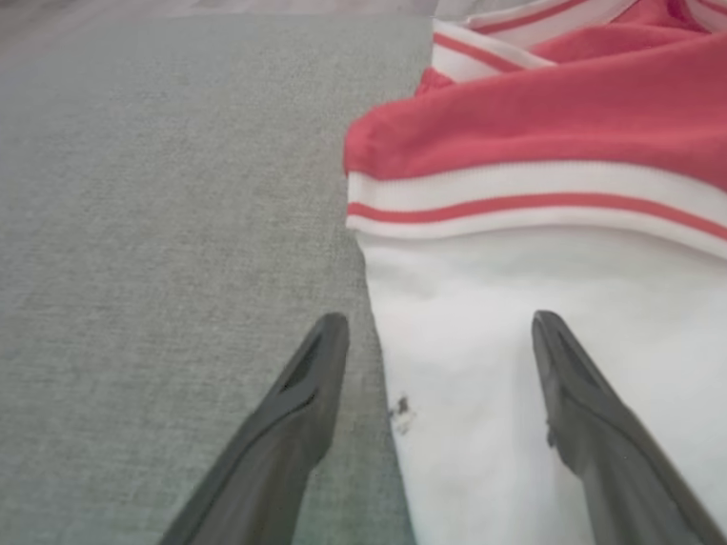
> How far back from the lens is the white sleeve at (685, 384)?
Somewhere near 94 millimetres.
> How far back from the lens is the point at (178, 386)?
Somewhere near 123 millimetres.
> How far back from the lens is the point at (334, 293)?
Somewhere near 134 millimetres.
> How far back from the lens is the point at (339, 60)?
Somewhere near 253 millimetres.
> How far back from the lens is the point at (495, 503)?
Somewhere near 85 millimetres.
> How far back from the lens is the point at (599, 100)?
Somewhere near 122 millimetres.
